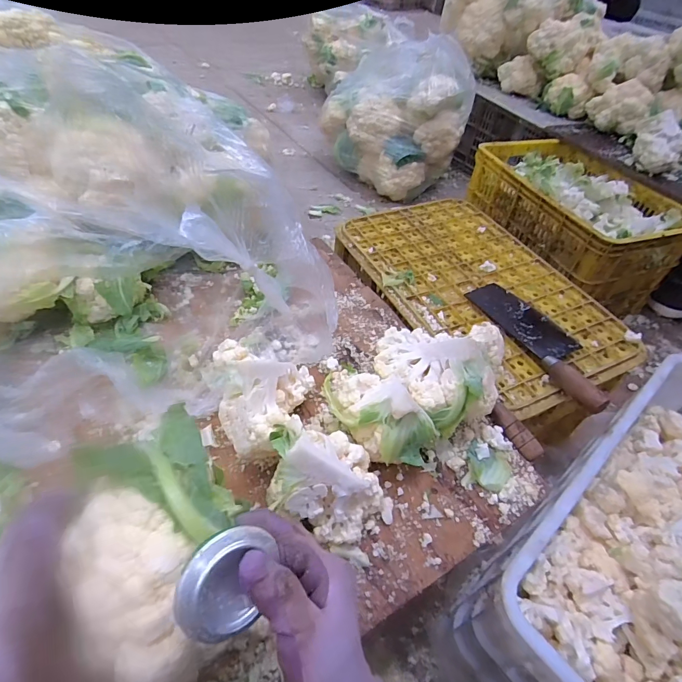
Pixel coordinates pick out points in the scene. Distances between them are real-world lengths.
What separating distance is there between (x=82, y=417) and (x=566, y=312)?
2.459ft

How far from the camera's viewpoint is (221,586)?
0.244 m

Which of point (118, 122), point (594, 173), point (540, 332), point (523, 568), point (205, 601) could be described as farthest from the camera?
point (594, 173)

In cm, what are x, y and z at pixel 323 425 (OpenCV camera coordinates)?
(-2.2, 10.4, 50.4)

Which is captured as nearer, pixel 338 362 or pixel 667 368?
pixel 338 362

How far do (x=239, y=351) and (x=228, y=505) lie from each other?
0.193 metres

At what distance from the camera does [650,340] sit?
1.209 meters

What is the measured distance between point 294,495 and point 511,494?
0.832 feet

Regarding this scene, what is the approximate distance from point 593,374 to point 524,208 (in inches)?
25.71

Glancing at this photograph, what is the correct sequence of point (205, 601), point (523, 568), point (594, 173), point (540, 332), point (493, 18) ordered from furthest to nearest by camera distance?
point (493, 18)
point (594, 173)
point (540, 332)
point (523, 568)
point (205, 601)

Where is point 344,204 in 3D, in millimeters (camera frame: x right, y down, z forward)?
(12, -498, 1495)

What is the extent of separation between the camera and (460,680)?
547mm

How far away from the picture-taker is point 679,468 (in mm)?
608

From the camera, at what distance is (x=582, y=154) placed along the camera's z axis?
1323 mm

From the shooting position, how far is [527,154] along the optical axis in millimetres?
1268

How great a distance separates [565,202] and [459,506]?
92.0 centimetres

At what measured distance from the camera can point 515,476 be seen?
0.492 metres

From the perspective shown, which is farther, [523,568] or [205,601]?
[523,568]

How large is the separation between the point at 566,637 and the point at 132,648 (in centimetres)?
39.5

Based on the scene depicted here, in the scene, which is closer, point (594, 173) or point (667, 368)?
point (667, 368)

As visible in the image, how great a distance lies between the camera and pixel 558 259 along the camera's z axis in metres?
1.056

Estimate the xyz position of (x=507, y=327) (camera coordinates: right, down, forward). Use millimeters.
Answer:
(265, -22, 654)

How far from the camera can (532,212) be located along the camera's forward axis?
3.593 ft
